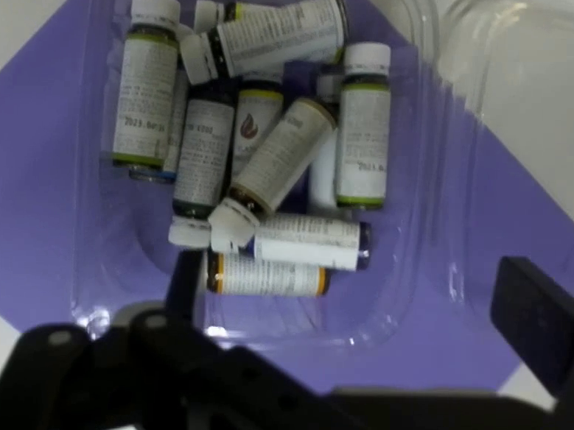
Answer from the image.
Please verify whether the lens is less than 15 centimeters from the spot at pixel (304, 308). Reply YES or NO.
NO

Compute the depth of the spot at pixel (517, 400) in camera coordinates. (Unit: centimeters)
It's roughly 9.8 centimeters from the lens.

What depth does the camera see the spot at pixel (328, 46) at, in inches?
Estimated at 9.8 inches.

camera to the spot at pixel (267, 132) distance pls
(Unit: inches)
Close to 10.5 inches.

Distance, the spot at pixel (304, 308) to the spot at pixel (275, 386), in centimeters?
Around 22.1 centimeters.

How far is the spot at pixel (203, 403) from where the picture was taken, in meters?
Estimated at 0.091 meters.

